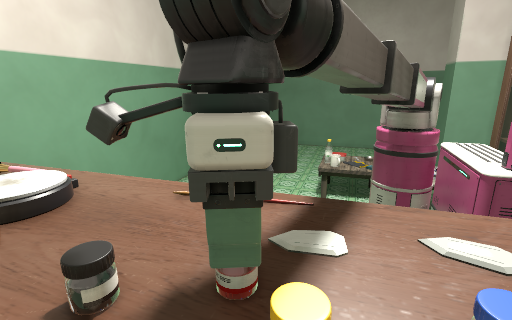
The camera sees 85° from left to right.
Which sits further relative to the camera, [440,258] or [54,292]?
[440,258]

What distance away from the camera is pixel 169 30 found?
2646mm

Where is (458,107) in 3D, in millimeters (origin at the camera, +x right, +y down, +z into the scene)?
(1841, -477, 2531)

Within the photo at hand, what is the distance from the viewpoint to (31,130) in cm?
156.9

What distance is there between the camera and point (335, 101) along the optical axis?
437.0 cm

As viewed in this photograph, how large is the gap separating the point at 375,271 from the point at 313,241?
6.7cm

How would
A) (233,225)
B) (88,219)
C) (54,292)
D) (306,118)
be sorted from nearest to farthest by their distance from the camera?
(233,225) → (54,292) → (88,219) → (306,118)

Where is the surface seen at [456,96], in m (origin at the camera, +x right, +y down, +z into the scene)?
(1.811, -0.574, 2.516)

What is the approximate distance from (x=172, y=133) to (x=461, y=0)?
2.890m

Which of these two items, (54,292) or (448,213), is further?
(448,213)

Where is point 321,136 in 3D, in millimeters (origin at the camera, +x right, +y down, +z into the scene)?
(1075, -386, 4572)

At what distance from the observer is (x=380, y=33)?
395.4cm

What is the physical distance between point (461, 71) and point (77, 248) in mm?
3092

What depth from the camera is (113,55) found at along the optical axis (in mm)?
2060

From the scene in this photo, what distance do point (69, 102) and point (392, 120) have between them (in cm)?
185.6

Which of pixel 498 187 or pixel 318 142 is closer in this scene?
pixel 498 187

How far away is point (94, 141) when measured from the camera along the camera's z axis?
77.14 inches

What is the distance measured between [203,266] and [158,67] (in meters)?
2.591

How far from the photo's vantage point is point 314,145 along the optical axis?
464.6 centimetres

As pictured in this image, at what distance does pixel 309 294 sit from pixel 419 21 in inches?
182.80

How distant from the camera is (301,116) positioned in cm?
460.0

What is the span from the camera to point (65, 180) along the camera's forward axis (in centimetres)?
43.9

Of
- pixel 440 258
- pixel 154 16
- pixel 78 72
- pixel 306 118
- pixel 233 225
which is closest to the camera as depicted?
pixel 233 225
